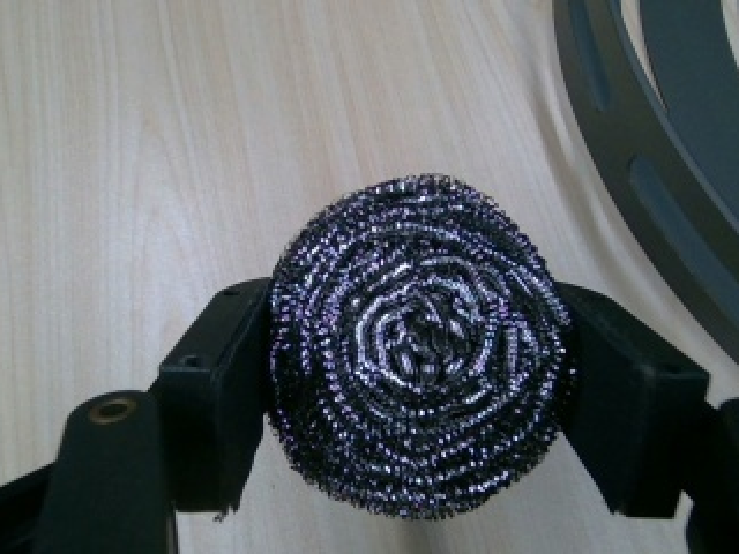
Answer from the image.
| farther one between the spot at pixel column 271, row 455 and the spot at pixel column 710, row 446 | The spot at pixel column 271, row 455 |
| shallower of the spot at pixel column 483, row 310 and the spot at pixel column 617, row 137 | The spot at pixel column 483, row 310 |
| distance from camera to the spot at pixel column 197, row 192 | 18.9 cm |
